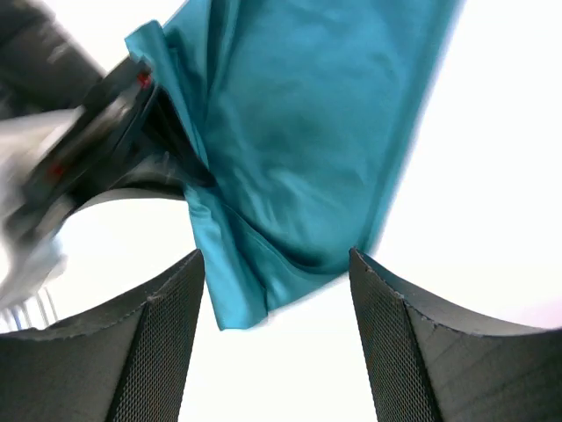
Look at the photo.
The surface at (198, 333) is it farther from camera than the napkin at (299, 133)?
Yes
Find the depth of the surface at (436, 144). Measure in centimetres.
21.5 cm
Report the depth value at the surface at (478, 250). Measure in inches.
8.3 in
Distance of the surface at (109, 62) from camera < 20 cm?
No
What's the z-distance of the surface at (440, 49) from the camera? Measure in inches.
8.3 in
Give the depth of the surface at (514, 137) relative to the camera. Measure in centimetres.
20.0 cm
